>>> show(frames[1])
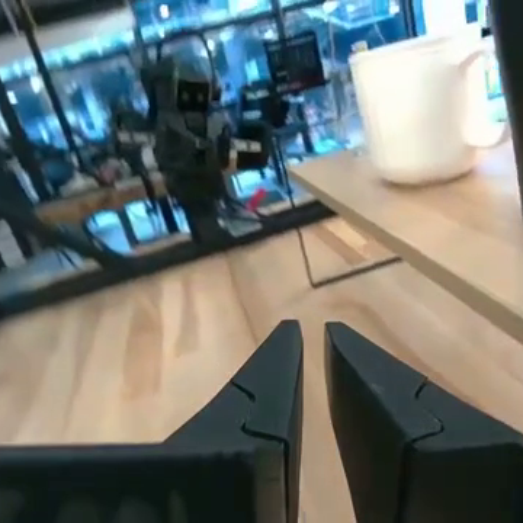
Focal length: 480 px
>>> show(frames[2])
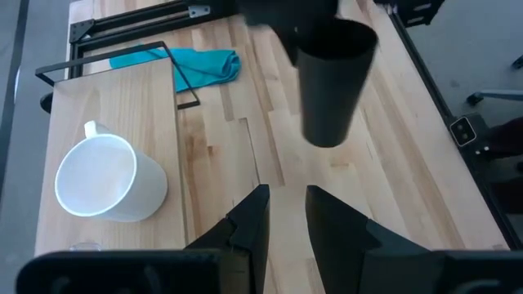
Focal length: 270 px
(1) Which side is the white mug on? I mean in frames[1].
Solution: Right
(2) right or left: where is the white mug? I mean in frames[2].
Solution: Left
